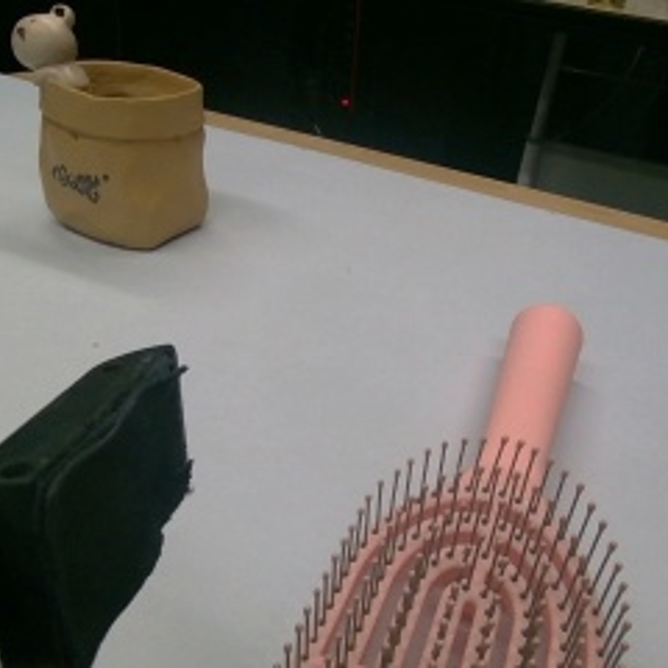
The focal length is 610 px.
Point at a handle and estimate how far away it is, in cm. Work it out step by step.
Pixel: (546, 338)
Edge pixels: (499, 381), (566, 399)
Span in pixels = √((566 - 499)² + (399 - 381)²) = 69 px
Actual span ≈ 2.4 cm
Distance from the camera = focal length · actual span / span in pixels = 610 · 2.4 / 69 = 21.2 cm
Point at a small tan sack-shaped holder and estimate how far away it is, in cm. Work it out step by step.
Pixel: (123, 126)
Edge pixels: (40, 155), (201, 155)
Span in pixels = 201 - 40 = 161 px
Actual span ≈ 7.9 cm
Distance from the camera = focal length · actual span / span in pixels = 610 · 7.9 / 161 = 29.9 cm
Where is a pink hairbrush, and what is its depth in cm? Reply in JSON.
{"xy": [471, 580], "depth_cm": 16.0}
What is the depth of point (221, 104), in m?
1.714
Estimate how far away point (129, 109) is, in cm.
27.4
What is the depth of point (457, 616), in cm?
15.3
